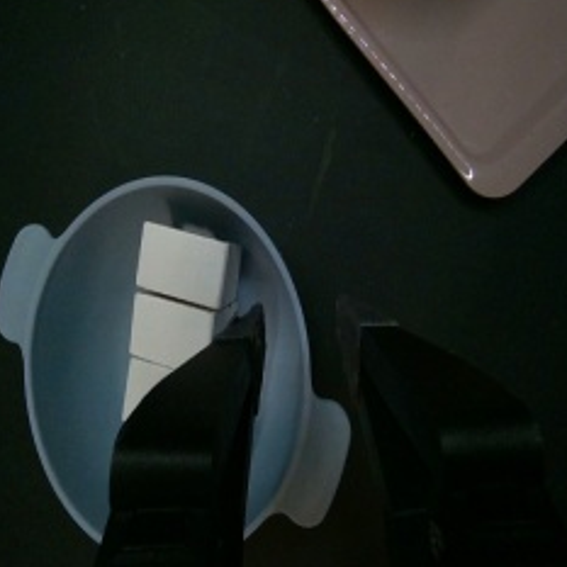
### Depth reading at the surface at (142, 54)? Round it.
19 cm

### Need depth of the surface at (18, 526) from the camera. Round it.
20 cm

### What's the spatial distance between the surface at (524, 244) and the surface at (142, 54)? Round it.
19 cm

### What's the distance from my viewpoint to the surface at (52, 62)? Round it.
19 cm

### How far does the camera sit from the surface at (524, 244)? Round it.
17 cm

